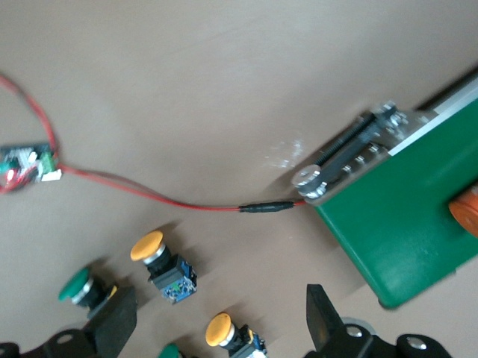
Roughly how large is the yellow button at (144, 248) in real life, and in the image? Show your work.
Actual span ≈ 4.0 cm
Edges: (131, 259), (162, 234)
Span in pixels = √((162 − 131)² + (259 − 234)²) = 40 px
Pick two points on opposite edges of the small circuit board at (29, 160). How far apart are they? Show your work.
Actual span ≈ 3.7 cm
Edges: (28, 144), (31, 182)
Span in pixels = √((31 − 28)² + (182 − 144)²) = 38 px
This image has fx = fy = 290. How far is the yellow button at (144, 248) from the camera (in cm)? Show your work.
Depth = focal length × actual span ÷ span in pixels = 290 × 4.0 ÷ 40 = 29.0 cm
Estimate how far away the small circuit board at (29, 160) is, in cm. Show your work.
Depth = focal length × actual span ÷ span in pixels = 290 × 3.7 ÷ 38 = 28.2 cm
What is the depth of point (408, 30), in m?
0.29
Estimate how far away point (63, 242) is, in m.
0.32
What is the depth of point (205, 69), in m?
0.28
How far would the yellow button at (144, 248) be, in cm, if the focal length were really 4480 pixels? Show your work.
Depth = focal length × actual span ÷ span in pixels = 4480 × 4.0 ÷ 40 = 448.0 cm
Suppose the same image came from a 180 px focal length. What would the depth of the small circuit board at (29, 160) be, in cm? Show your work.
Depth = focal length × actual span ÷ span in pixels = 180 × 3.7 ÷ 38 = 17.5 cm
